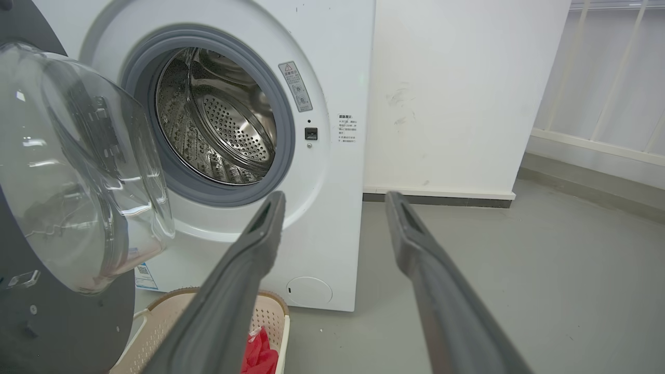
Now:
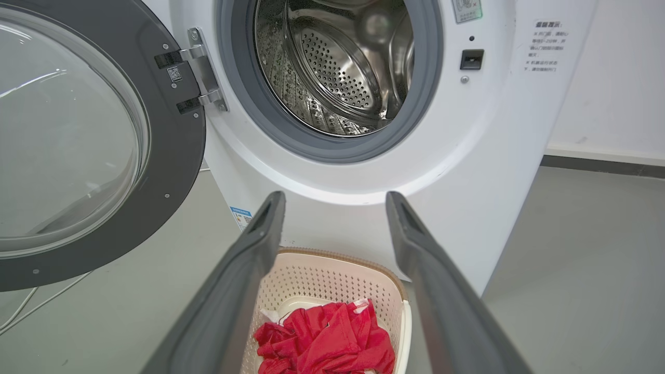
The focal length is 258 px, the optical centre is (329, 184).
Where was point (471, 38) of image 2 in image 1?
[309, 121]
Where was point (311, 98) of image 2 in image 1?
[213, 152]
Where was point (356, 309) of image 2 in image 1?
[251, 339]
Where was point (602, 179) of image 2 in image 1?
[445, 211]
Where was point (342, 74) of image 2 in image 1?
[240, 132]
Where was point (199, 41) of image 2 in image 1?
[101, 105]
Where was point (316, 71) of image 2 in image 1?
[217, 129]
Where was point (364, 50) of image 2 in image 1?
[258, 115]
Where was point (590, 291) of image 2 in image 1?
hidden
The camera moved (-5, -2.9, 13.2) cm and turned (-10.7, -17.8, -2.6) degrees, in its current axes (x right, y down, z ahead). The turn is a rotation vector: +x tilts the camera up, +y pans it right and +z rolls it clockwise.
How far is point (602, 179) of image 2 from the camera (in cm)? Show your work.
In image 1: (445, 211)
Lens distortion: too large to triangulate
Depth ≈ 76.2 cm
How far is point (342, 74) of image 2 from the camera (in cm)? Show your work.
In image 1: (240, 132)
Lens distortion: small
Without the rotation = (240, 132) rotated by (10.7, 17.8, 2.6) degrees = (325, 81)
Disparity in x = 325 − 342 = -17 px
Pixels from centre = 325 − 329 = -4 px
Depth = (focal length × move right − pixels from centre × move ahead) ÷ disparity = (258 × (-5) − (-4) × 13.2) ÷ (-17) = (-1290 − (-52.8)) ÷ (-17) = -1237.2 ÷ (-17) = 72.8 cm
